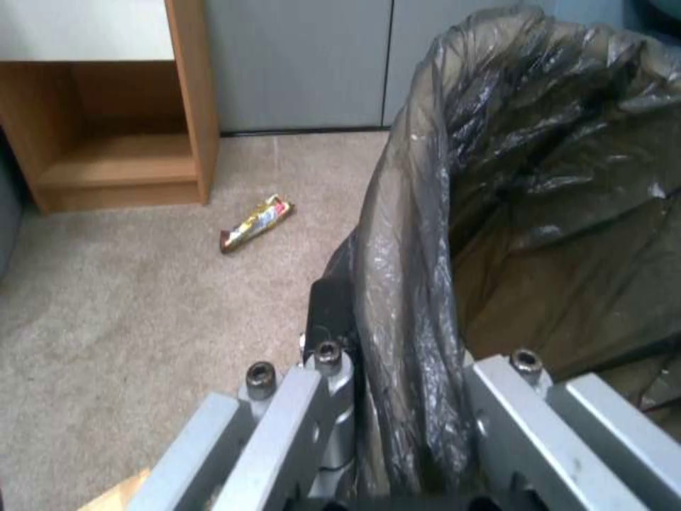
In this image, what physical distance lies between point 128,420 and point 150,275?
271 millimetres

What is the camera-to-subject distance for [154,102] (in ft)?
3.466

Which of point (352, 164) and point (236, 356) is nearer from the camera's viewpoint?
point (236, 356)

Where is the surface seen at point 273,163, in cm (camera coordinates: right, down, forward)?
(-20.2, -21.4, 105.6)

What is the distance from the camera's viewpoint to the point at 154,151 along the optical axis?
93.7 centimetres

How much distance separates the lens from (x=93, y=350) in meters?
0.618

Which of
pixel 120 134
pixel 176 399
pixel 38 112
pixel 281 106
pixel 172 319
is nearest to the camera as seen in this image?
pixel 176 399

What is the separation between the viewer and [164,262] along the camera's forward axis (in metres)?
0.780

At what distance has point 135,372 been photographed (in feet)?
1.985

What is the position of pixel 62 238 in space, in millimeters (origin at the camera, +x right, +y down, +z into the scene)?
(-643, -35, 798)

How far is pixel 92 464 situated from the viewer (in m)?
0.500

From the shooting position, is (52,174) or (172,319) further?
(52,174)

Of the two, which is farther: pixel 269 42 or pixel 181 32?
pixel 269 42

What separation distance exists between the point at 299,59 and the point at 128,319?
0.725 m

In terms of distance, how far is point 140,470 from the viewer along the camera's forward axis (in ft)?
1.667

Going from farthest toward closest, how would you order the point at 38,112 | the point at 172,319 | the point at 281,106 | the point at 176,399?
the point at 281,106 > the point at 38,112 > the point at 172,319 > the point at 176,399

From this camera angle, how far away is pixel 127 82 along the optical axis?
101.6cm

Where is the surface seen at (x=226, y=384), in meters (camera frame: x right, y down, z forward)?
(-0.197, 0.164, 0.605)

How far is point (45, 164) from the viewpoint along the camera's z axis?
2.791ft

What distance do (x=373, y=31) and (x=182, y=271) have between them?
755mm

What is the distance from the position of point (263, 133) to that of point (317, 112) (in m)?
0.188

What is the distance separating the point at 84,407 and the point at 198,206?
455 mm

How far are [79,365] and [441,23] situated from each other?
43.89 inches
